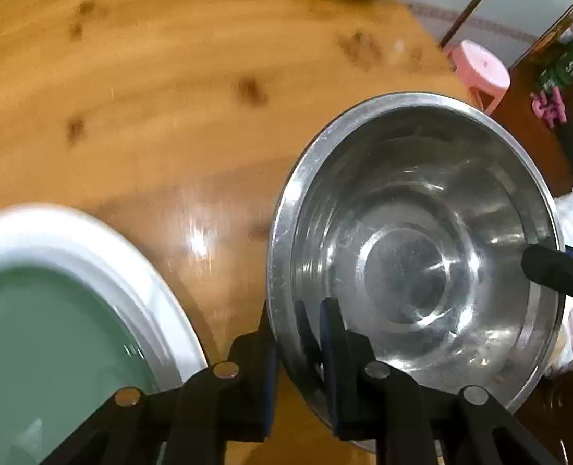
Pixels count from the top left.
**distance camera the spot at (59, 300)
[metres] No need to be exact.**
0.14 metres.

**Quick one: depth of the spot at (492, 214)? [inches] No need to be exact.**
6 inches.

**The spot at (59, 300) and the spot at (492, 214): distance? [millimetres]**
236 millimetres.

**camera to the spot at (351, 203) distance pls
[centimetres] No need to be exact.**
15 centimetres.

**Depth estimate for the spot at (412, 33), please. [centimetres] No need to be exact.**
30 centimetres.

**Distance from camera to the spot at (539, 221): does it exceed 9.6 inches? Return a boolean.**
False

